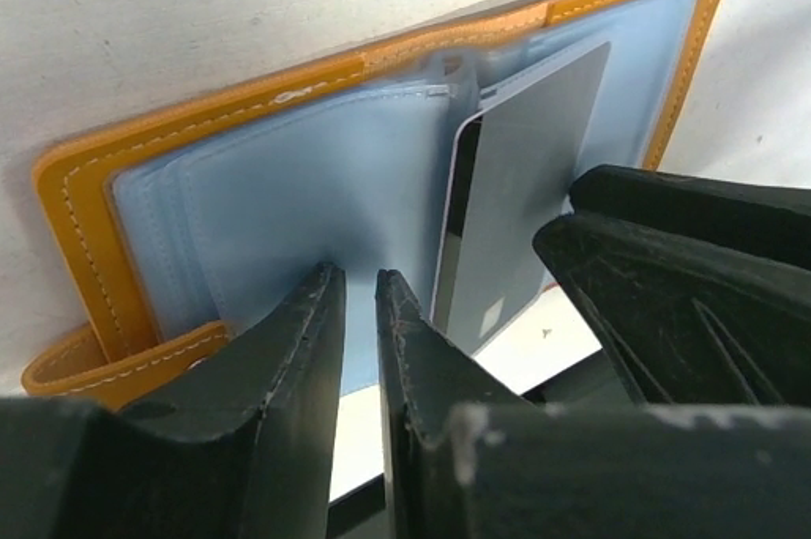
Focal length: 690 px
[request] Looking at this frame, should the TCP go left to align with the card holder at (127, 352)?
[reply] yes
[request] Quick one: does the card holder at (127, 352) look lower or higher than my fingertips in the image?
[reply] lower
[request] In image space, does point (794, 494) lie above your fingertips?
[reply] no
